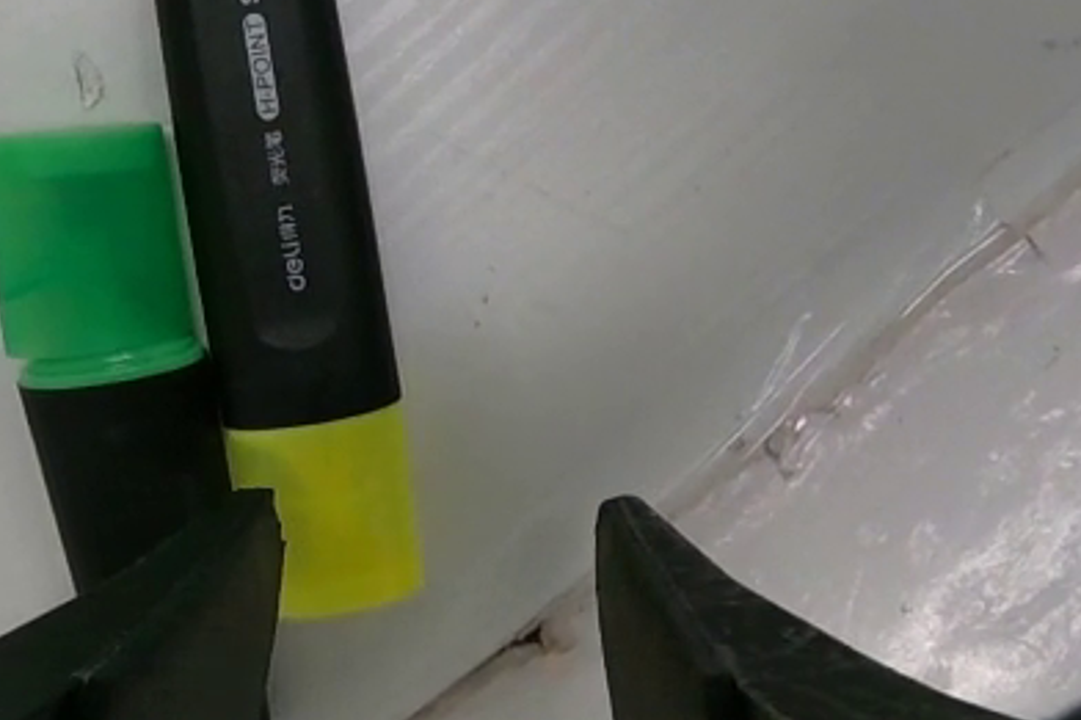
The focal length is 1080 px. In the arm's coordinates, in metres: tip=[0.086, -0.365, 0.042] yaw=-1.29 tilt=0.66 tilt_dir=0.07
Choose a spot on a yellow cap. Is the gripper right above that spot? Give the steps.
Yellow cap: at (337, 475)
Where the gripper would land: (416, 466)
Gap right in the picture ≈ -0.012 m
Gap up in the picture ≈ 0.000 m
Picture right, in the arm's axes = (cos(yaw), sin(yaw)) = (cos(-1.29), sin(-1.29)) = (0.277, -0.961)
Picture up, in the arm's axes = (-sin(yaw), cos(yaw)) = (0.961, 0.277)
Move = gap right × picture right + gap up × picture up = -0.012 × (0.277, -0.961) + 0.000 × (0.961, 0.277) = (-0.003, 0.012) m
New position = tip + move = (0.086, -0.365) + (-0.003, 0.012) = (0.083, -0.353) m
Length of the move = √((-0.003)² + 0.012²) = 0.012 m
Lined up (within 0.02 m)? 0.012 < 0.02, so yes
